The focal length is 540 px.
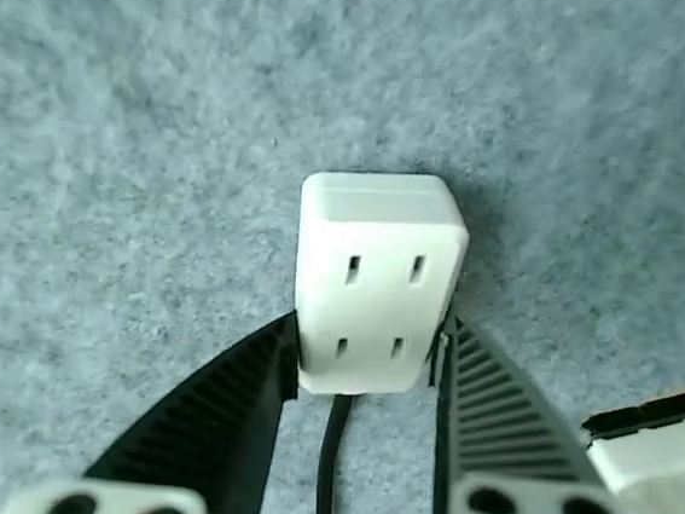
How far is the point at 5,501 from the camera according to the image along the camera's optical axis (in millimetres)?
155

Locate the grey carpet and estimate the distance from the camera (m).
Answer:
(125, 108), 0.096 m

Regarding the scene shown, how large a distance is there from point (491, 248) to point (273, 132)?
60 mm

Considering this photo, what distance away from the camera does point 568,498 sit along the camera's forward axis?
7.6 cm

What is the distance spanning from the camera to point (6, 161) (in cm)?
9.8

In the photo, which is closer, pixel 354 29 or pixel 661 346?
pixel 354 29

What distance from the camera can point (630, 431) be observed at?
17.9cm

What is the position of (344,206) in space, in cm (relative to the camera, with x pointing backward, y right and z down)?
(-10.2, 0.0, -0.9)

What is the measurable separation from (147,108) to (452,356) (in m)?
0.075

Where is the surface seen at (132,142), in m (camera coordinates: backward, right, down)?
(-0.100, -0.039, -0.021)

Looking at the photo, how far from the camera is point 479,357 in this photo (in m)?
0.110

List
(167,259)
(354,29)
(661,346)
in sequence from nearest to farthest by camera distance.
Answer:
(354,29), (167,259), (661,346)

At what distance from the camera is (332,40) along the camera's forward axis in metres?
0.096

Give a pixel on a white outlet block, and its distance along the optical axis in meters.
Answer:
(377, 266), 0.105 meters

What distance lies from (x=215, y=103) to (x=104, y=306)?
0.054m

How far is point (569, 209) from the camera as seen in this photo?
0.128m

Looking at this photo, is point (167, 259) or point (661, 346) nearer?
point (167, 259)

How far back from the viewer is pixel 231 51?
9.4cm

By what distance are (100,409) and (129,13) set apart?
0.098 m
